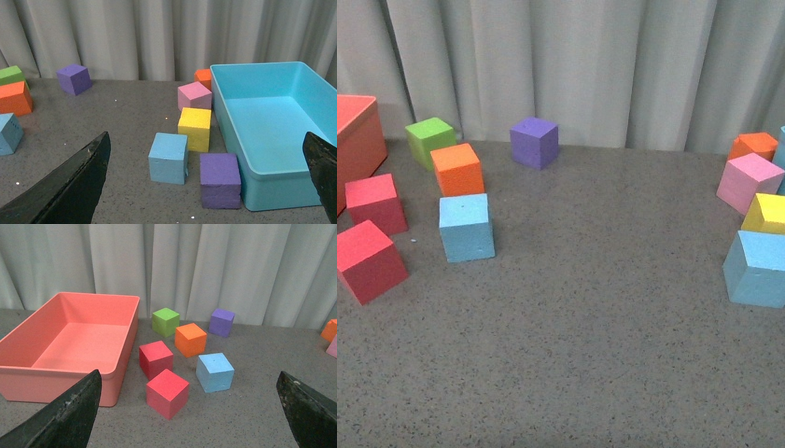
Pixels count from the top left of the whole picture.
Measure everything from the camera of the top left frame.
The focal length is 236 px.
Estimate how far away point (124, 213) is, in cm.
35.8
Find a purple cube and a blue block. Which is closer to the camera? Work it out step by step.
Purple cube: pixel (221, 180), depth ≈ 33.8 cm
Blue block: pixel (169, 158), depth ≈ 37.6 cm
Comparison: 33.8 < 37.6
Closer: purple cube
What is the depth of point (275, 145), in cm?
47.4
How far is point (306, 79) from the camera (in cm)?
56.1
